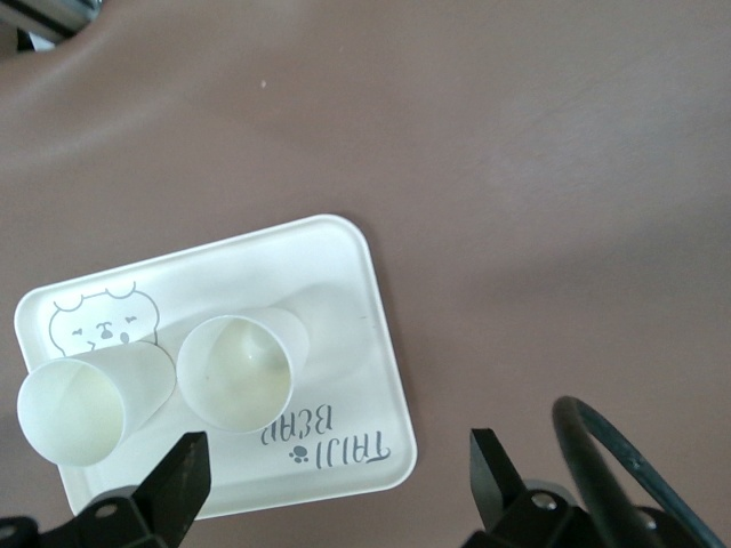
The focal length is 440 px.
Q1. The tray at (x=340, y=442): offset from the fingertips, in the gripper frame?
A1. The gripper should go 0.4 in to the left, 3.8 in down and 7.3 in forward.

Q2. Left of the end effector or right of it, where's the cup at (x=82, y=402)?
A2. Left.

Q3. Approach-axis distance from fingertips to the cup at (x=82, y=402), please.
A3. The cup at (x=82, y=402): 6.4 in.

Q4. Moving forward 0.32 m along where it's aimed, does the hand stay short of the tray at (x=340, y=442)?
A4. No

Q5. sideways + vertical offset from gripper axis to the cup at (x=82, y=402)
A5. In the gripper's frame, pointing the fingers straight at the cup at (x=82, y=402) calls for a shift of 8.0 in to the left and 2.2 in down.

